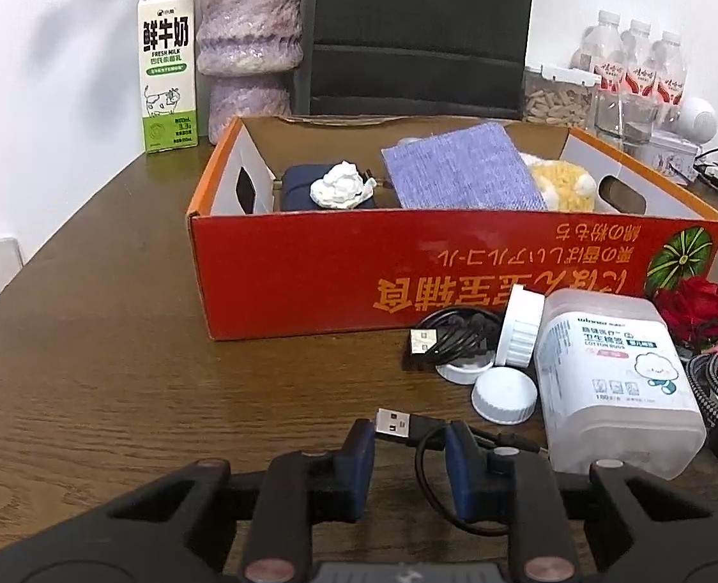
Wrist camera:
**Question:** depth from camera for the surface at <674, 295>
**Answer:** Roughly 249 mm

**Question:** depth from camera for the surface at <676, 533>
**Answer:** Roughly 56 mm

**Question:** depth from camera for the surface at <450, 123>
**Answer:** Roughly 420 mm

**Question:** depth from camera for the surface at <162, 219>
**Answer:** Roughly 388 mm

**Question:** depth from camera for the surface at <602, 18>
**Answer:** Roughly 542 mm

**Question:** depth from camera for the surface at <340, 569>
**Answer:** Roughly 59 mm

